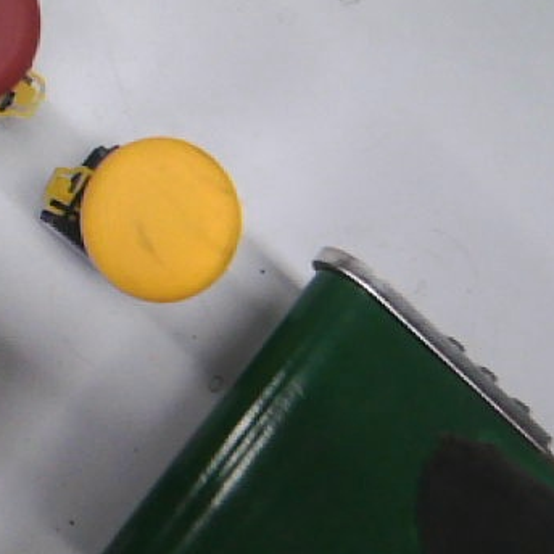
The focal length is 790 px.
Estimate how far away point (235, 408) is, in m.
0.204
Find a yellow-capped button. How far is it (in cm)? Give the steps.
Location: (161, 211)
Edges: (161, 139), (161, 300)
Span in pixels = 300 - 139 = 161 px
Physical span ≈ 3.8 cm
Distance from the camera = focal length · physical span / span in pixels = 790 · 3.8 / 161 = 18.6 cm
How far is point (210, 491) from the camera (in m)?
0.200
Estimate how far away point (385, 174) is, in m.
0.281
